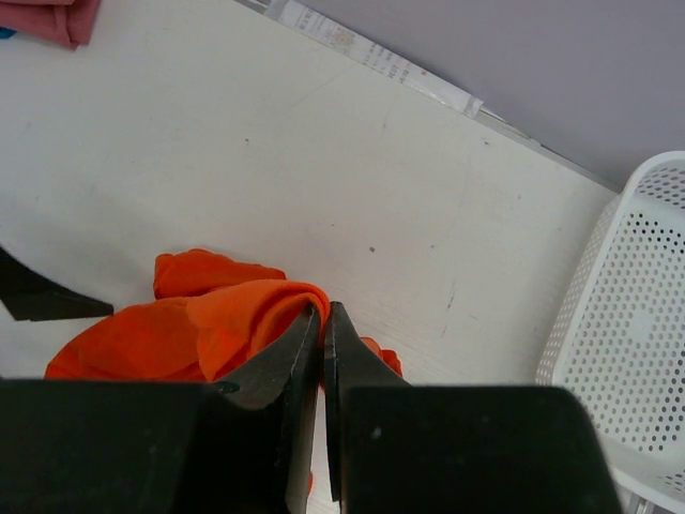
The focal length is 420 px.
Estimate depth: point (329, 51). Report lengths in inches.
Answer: Approximately 21.8 in
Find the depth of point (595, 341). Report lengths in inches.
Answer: Approximately 19.4 in
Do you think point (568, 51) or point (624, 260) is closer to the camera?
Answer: Point (568, 51)
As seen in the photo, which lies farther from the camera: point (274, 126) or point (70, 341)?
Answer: Point (274, 126)
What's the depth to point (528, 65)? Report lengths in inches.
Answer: Approximately 18.8 in
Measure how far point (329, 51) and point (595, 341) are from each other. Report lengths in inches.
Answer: Approximately 19.4 in
